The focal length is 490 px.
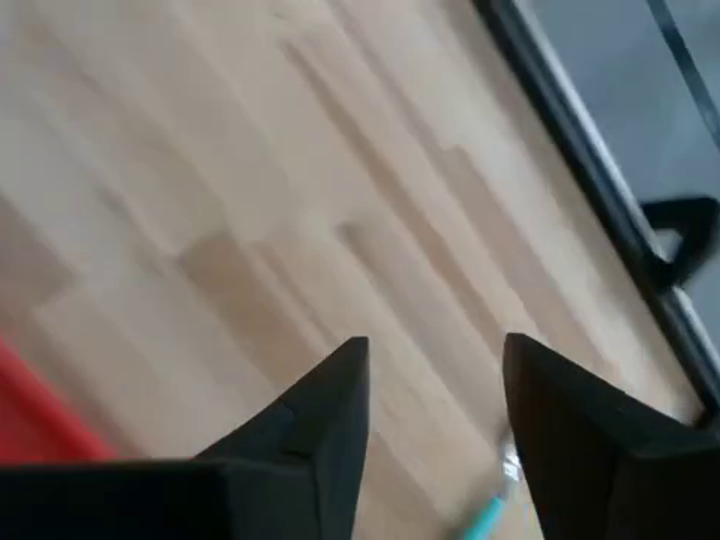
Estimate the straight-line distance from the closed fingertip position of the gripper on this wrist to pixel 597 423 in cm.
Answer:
4.7

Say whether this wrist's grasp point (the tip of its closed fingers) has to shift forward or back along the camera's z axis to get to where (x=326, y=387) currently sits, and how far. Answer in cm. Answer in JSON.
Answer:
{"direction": "back", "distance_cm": 3.0}

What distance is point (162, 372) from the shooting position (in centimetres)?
29.4

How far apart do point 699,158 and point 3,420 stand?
1912 mm

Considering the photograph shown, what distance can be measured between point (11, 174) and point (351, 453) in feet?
0.910

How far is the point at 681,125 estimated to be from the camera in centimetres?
153.6

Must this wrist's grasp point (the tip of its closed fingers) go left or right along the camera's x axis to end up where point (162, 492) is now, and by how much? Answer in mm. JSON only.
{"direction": "left", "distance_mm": 31}

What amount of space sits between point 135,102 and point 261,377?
17.9cm

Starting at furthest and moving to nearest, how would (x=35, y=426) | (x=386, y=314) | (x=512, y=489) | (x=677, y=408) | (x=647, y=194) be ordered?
(x=647, y=194) → (x=677, y=408) → (x=512, y=489) → (x=386, y=314) → (x=35, y=426)

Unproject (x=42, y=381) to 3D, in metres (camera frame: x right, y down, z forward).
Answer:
(-0.173, 0.061, 0.275)

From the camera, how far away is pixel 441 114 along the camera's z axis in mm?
345

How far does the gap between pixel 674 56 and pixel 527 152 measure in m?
1.589

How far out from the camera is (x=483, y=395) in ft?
1.177

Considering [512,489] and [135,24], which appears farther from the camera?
[512,489]

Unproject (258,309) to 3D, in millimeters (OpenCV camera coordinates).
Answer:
(-63, 25, 310)

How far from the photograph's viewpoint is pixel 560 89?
0.359 metres

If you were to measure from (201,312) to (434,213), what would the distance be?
0.168 metres

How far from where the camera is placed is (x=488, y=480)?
1.185ft

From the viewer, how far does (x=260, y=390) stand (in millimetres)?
311

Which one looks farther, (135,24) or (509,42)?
(509,42)

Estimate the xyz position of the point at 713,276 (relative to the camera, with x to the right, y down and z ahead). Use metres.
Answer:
(1.211, 0.023, 1.585)

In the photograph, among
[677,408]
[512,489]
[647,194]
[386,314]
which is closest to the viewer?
[386,314]

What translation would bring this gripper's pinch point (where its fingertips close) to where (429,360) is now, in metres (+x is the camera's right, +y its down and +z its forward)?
(0.033, 0.046, 0.237)

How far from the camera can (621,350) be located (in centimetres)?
39.7

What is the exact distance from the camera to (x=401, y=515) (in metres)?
0.340

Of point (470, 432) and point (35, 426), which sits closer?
point (35, 426)

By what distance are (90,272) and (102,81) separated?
108 millimetres
